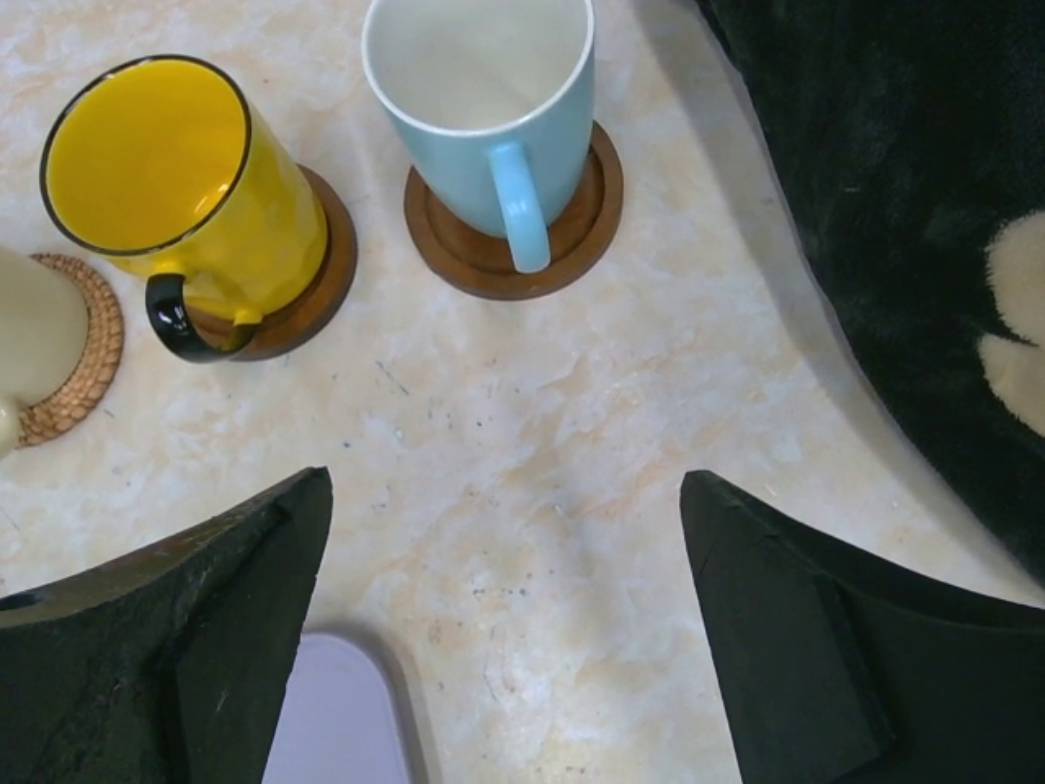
gripper aperture needed for the yellow cup at pixel (168, 178)?
7.9 cm.
Can you measure the blue handle at pixel (513, 180) to the light blue cup at pixel (484, 82)?
10.0 cm.
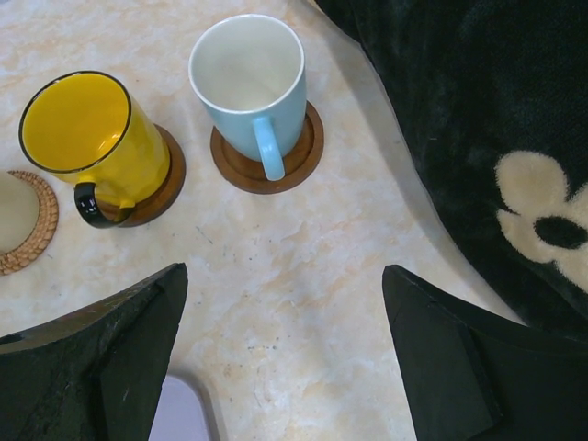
Can you measure the tan woven coaster at pixel (19, 257) to the blue handle at pixel (270, 153)?
27.6 cm.
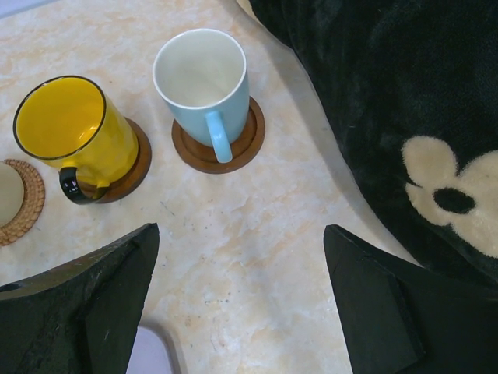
Can you measure the light blue cup at pixel (199, 70) to the tan woven coaster at pixel (29, 210)?
25.2 cm.
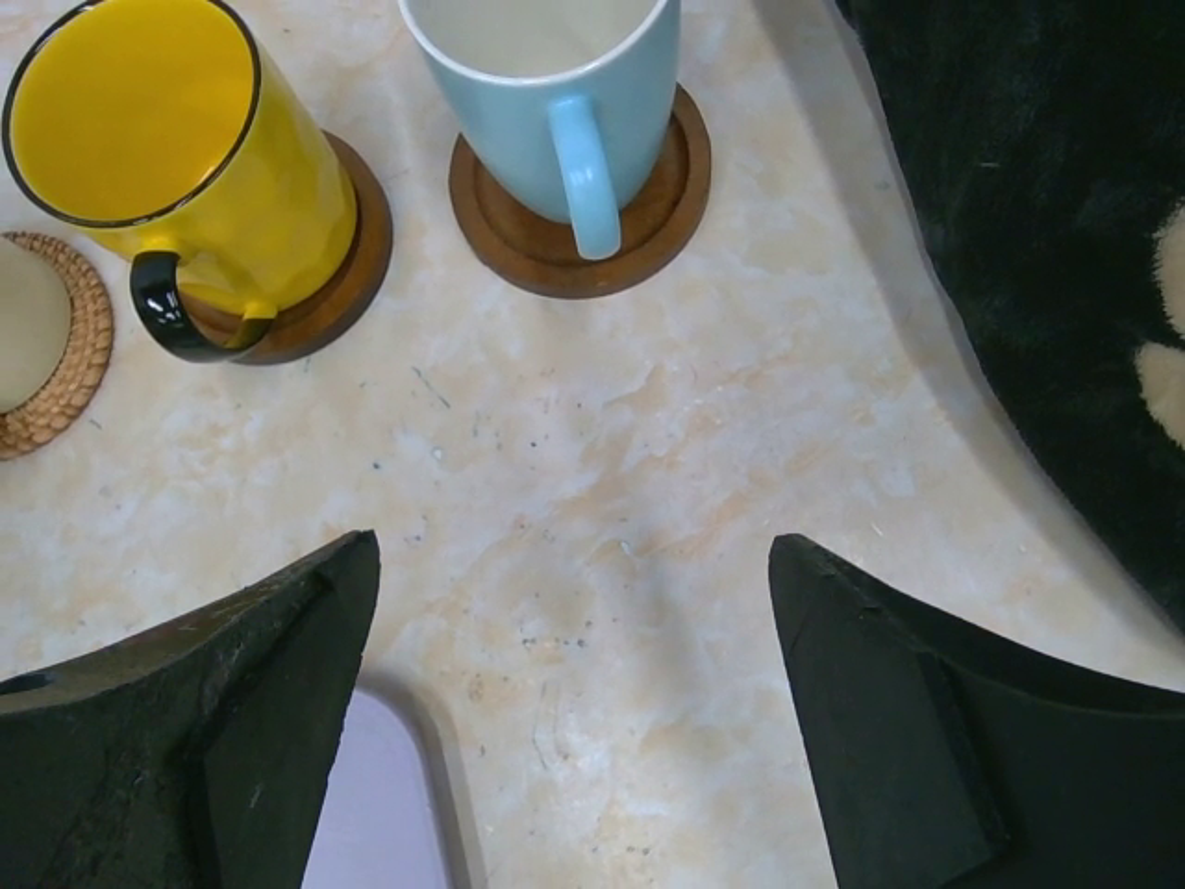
Can you measure the blue handle at pixel (574, 121) to the yellow cup at pixel (158, 130)?
18.2 cm.
